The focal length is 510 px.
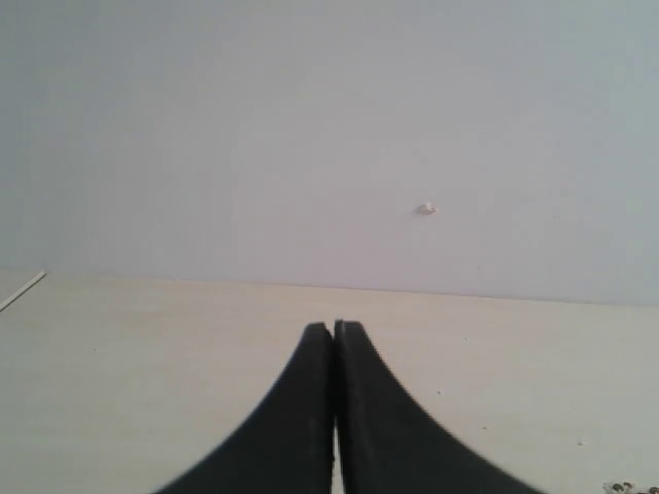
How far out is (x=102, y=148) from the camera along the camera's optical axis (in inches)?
24.53

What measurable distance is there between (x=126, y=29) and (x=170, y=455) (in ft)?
1.441

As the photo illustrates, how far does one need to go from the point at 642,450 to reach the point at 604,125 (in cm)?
36.1

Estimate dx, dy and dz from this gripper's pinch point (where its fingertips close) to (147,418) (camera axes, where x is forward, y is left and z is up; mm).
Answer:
(328, 159, -138)

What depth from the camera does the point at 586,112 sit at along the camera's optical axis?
605 mm

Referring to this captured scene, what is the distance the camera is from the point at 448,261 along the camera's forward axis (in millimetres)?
694

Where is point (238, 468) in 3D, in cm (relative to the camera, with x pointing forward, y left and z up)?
(6.4, 1.1, -3.1)

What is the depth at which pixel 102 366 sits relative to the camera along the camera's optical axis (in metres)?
0.513

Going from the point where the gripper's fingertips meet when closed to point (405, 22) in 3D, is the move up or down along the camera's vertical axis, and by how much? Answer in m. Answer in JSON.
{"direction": "up", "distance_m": 0.254}

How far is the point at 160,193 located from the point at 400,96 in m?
0.324

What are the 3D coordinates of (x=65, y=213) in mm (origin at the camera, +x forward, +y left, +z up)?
(662, 339, 14)

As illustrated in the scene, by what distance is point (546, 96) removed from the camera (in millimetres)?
596

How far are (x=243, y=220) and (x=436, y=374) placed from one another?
1.005 feet

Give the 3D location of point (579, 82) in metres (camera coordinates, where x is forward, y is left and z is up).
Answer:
(0.590, -0.290, 0.163)

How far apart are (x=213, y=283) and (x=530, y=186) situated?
17.39 inches

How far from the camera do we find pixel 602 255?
2.260 feet

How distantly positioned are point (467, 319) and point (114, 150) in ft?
1.612

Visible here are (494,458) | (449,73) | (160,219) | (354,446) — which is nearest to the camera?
(354,446)

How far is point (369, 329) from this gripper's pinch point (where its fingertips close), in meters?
0.506

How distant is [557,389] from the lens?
0.525 metres

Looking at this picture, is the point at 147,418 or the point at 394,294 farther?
the point at 394,294

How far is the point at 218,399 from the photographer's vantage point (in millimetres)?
476

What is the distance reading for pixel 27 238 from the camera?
67.7 centimetres

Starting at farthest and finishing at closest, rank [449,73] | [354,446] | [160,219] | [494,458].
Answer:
[160,219], [449,73], [494,458], [354,446]

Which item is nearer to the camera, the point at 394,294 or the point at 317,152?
the point at 317,152

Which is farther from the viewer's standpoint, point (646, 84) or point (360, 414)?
point (646, 84)

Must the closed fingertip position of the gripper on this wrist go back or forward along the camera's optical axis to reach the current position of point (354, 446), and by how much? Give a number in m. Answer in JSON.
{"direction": "back", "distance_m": 0.049}
